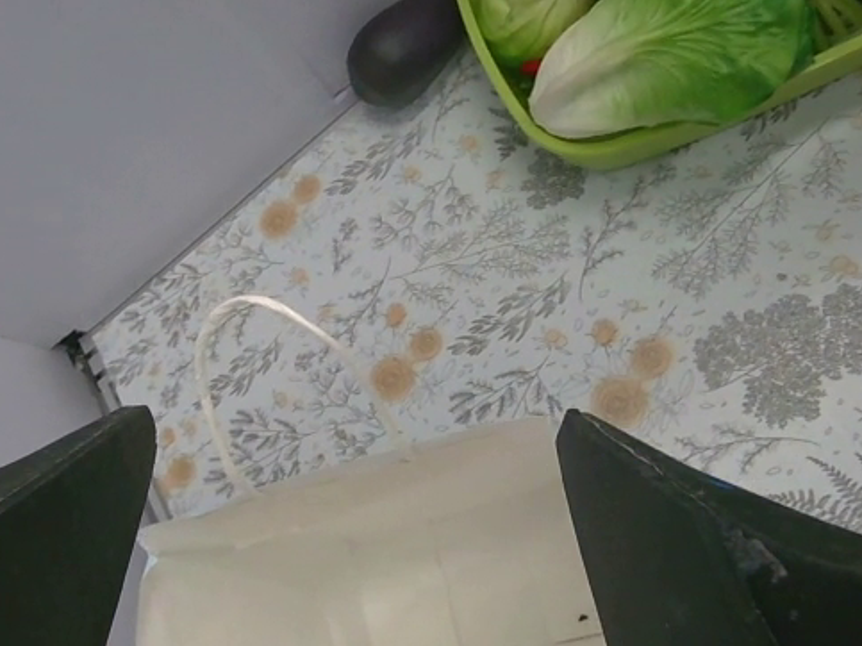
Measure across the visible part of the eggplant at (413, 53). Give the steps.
Real size ≈ 7.2 cm
Opposite edges: (387, 10), (431, 83)
Size in the image = √((431 - 387)² + (83 - 10)²) = 85 px
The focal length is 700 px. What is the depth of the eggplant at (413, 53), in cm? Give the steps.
Depth = focal length × real size / size in the image = 700 × 7.2 / 85 = 59.3 cm
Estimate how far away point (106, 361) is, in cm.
72.3
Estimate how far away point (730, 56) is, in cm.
40.5
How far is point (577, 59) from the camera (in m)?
0.463
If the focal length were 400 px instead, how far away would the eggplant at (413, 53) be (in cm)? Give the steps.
Depth = focal length × real size / size in the image = 400 × 7.2 / 85 = 33.9 cm
